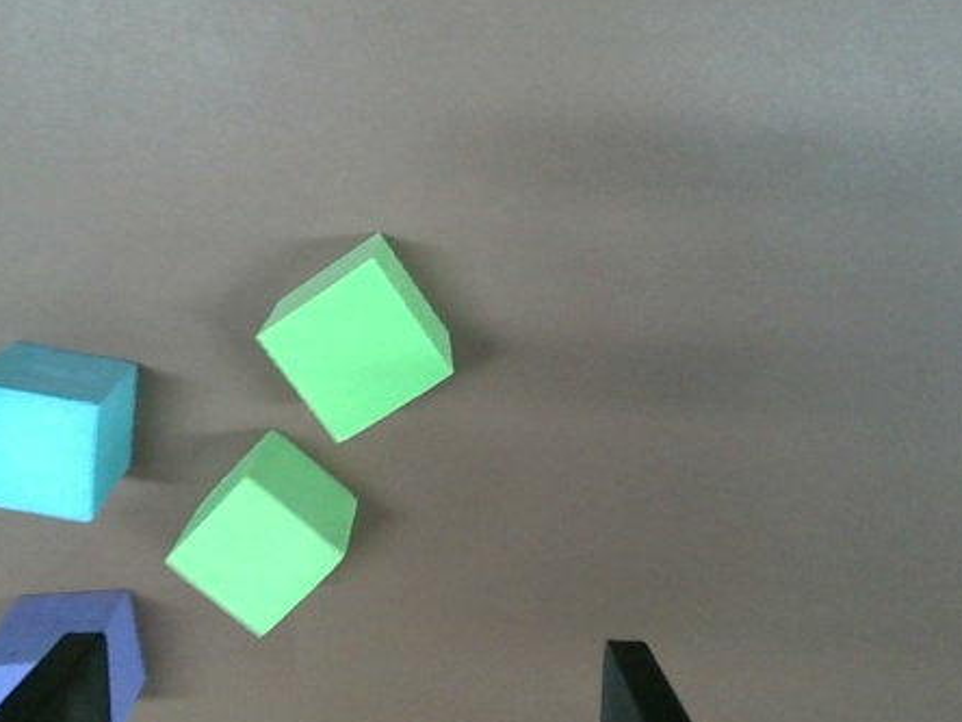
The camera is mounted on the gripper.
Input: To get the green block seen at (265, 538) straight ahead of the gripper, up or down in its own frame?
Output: down
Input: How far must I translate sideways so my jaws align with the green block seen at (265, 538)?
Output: left 56 mm
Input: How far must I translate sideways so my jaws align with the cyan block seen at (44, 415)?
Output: left 149 mm
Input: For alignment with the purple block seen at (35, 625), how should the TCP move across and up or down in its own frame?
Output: left 184 mm; down 96 mm
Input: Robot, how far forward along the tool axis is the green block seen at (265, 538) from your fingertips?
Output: 215 mm
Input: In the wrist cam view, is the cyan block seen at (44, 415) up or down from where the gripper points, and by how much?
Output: up 23 mm
